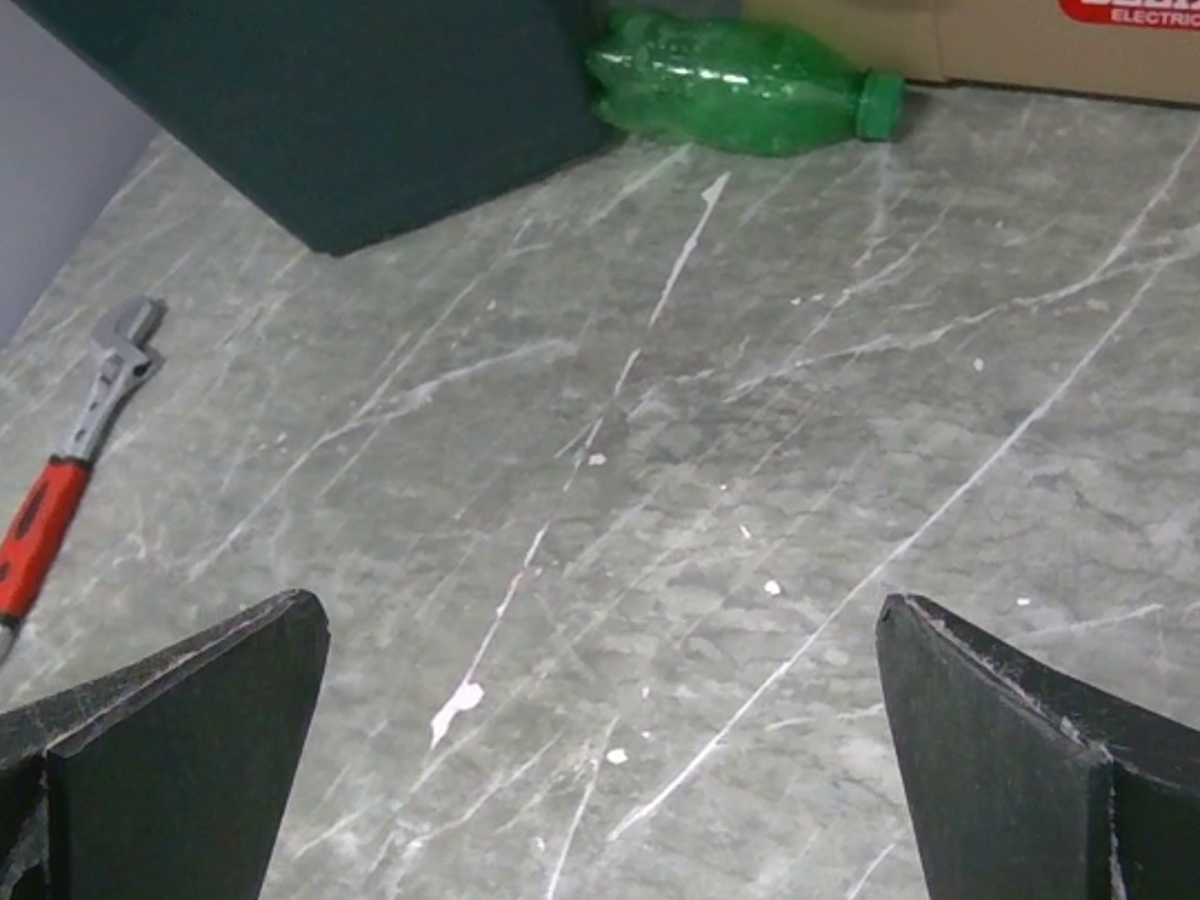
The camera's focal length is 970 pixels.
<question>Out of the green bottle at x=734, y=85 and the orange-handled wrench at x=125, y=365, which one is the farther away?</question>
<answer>The orange-handled wrench.</answer>
